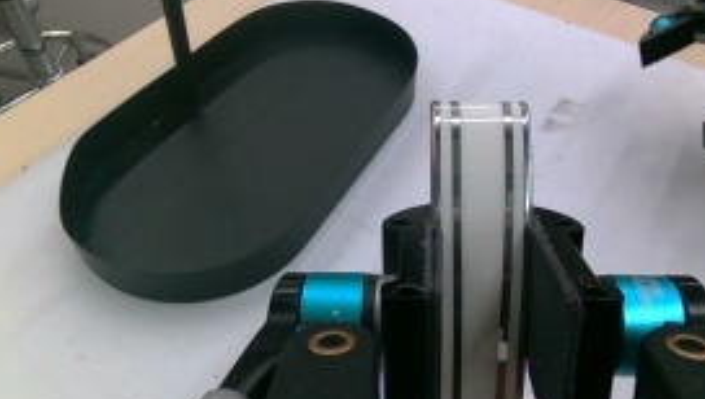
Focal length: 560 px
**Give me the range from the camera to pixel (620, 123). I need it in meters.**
0.436 meters

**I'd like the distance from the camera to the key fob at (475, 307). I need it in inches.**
3.4 inches

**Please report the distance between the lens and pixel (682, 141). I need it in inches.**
16.6 inches

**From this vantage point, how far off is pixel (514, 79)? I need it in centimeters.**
47.2 centimeters

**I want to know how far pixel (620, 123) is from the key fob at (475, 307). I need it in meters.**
0.409 meters

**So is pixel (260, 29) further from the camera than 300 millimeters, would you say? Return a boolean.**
True

